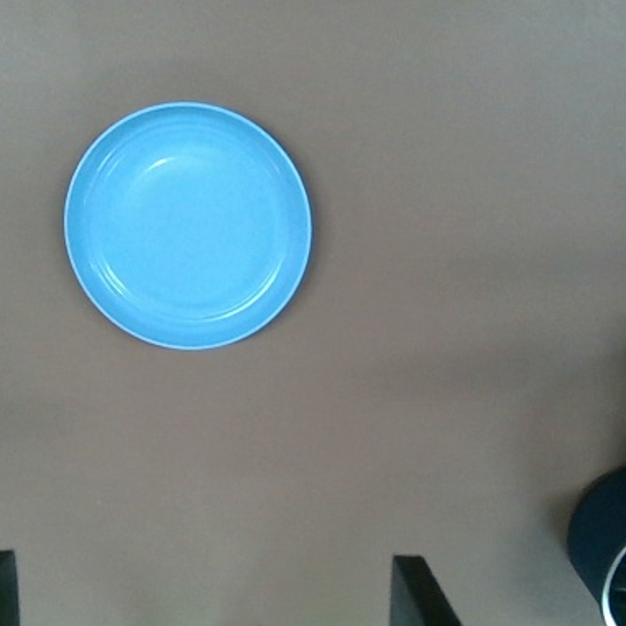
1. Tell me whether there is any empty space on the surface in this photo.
Yes, plenty of it.
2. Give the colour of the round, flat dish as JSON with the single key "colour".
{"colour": "blue"}
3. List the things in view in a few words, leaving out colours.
A plate, part of a cup-like container, gripper fingers
4. which way to nudge the arm for the sky blue plate seen at <186, 227>, left or right
Left
